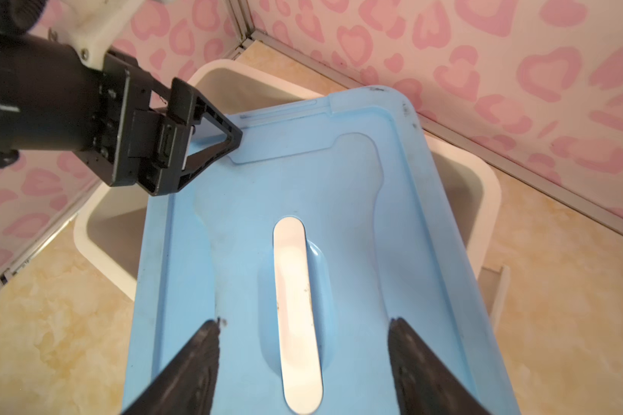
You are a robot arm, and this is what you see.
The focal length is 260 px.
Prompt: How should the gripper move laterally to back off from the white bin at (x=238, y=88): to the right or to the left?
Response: right

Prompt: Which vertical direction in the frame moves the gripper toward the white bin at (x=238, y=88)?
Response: up

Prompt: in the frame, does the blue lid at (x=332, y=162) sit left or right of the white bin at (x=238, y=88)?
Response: right

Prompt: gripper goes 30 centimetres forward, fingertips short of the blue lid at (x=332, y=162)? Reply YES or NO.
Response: NO

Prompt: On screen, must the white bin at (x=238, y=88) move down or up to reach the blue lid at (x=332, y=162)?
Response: down

